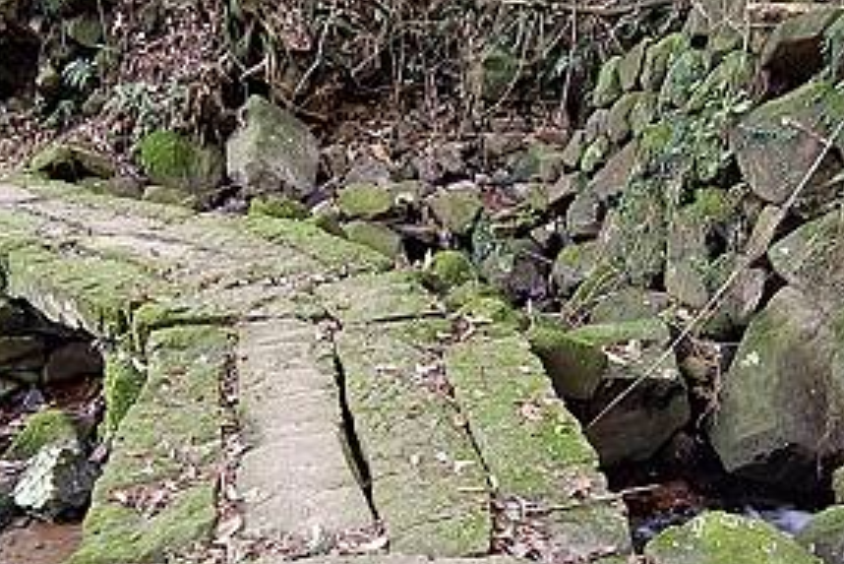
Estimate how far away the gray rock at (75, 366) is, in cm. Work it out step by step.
Endpoints: (41, 370), (102, 359)
Real span ≈ 33.1 cm
Span in pixels = sqrt((102 - 41)^2 + (370 - 359)^2) = 62 px
Focal length ≈ 920 px
Distance from the camera = focal length * real span / span in pixels = 920 * 33.1 / 62 = 491.2 cm
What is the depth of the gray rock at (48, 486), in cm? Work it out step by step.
Endpoints: (15, 481), (94, 481)
Real span ≈ 30.2 cm
Span in pixels = 94 - 15 = 79 px
Distance from the camera = focal length * real span / span in pixels = 920 * 30.2 / 79 = 351.7 cm
